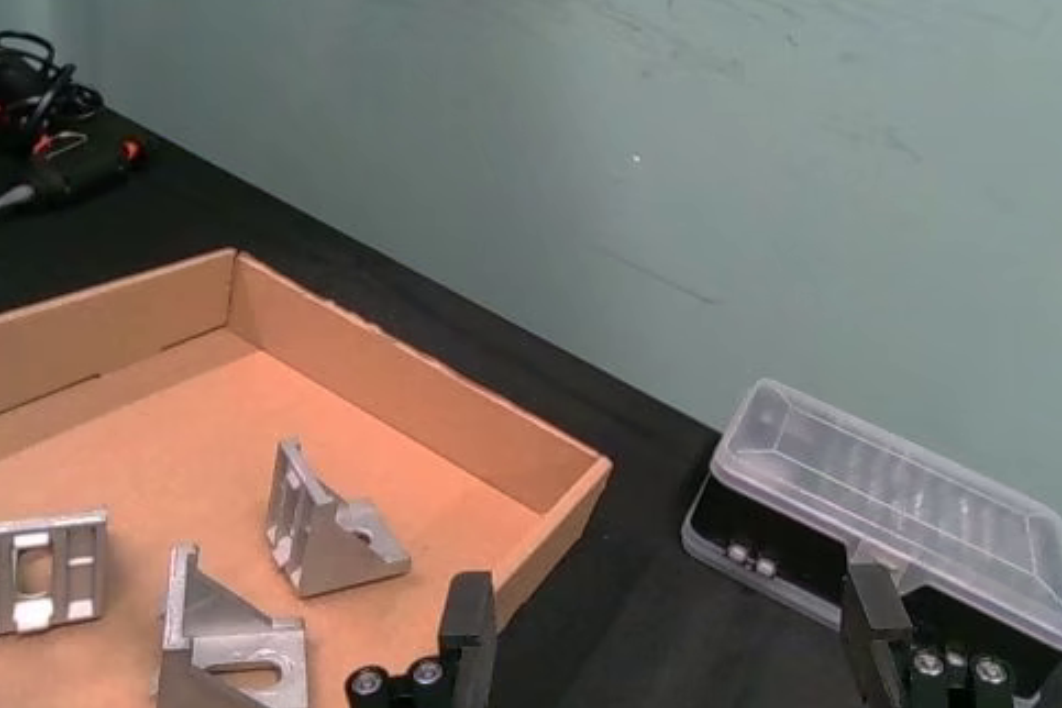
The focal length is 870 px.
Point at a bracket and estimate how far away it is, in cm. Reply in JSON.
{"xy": [330, 544], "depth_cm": 27.6}
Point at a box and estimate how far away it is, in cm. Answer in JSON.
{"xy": [814, 489], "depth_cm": 35.1}
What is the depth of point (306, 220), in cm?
51.8
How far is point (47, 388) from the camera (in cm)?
32.3
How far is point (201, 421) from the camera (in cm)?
34.0
